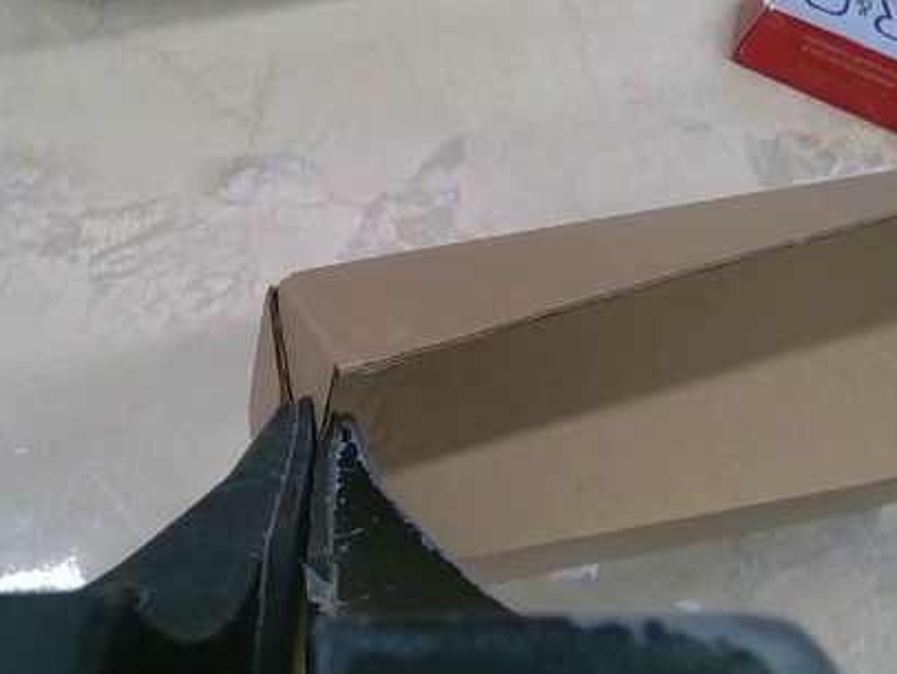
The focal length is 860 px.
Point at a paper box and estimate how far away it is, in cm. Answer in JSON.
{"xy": [604, 390], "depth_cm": 17.3}
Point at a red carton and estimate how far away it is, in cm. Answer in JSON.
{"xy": [889, 58], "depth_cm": 41.7}
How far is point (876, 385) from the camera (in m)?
0.175
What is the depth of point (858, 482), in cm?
16.5
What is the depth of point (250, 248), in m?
0.380
